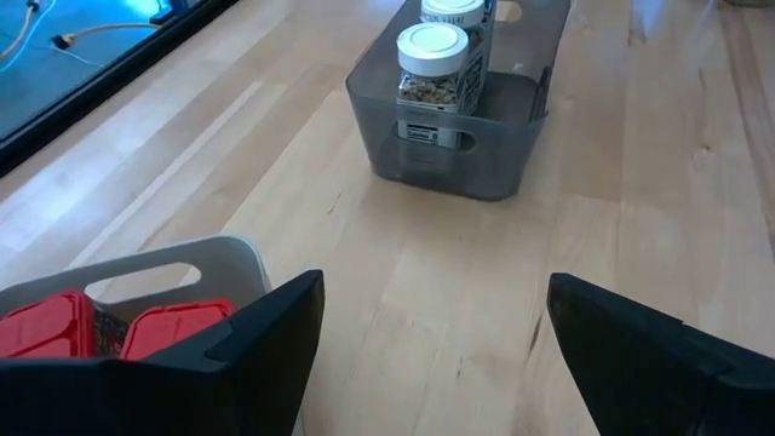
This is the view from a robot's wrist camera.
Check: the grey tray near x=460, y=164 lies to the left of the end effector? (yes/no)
No

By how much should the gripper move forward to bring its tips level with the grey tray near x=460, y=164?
179 millimetres

